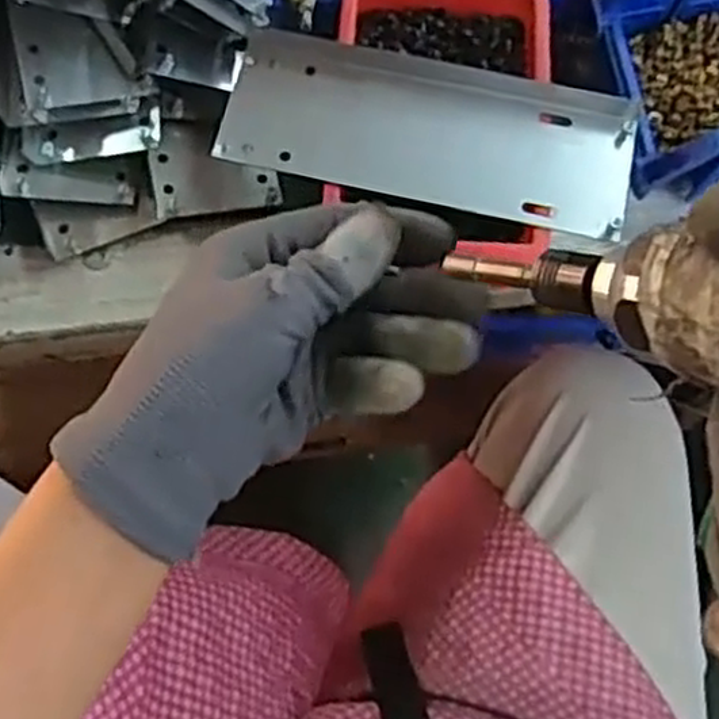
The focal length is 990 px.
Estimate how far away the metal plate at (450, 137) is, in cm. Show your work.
Edge pixels: (231, 90), (631, 176)
Real size: about 18.4 cm
Size in the image = sqrt((631 - 231)^2 + (176 - 90)^2) = 409 px
Distance from the camera = focal length * real size / size in the image = 990 * 18.4 / 409 = 44.5 cm
